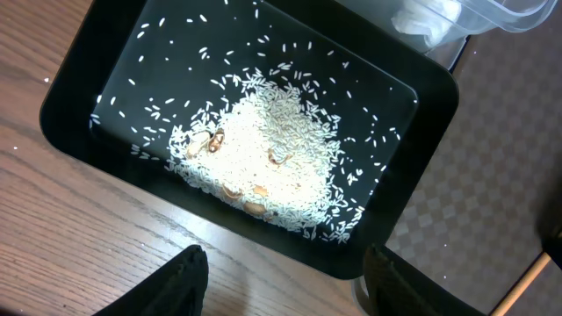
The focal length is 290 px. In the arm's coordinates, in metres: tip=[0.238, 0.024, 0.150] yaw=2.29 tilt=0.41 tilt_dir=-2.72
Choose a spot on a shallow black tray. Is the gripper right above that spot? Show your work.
Shallow black tray: pixel (434, 123)
Going straight down, the gripper lands at: (260, 185)
Gap right in the image ~ 0.145 m
Gap up in the image ~ 0.054 m
Image right, in the arm's axes = (cos(yaw), sin(yaw)) = (cos(2.29), sin(2.29)) = (-0.659, 0.752)
Image up, in the arm's axes = (-sin(yaw), cos(yaw)) = (-0.752, -0.659)
Move = gap right * image right + gap up * image up = 0.145 * (-0.659, 0.752) + 0.054 * (-0.752, -0.659) = (-0.136, 0.073) m
New position = tip + move = (0.238, 0.024) + (-0.136, 0.073) = (0.102, 0.097) m
Distance to move = sqrt((-0.136)**2 + 0.073**2) = 0.154 m
Lined up (within 0.02 m)? 0.154 >= 0.02, so no
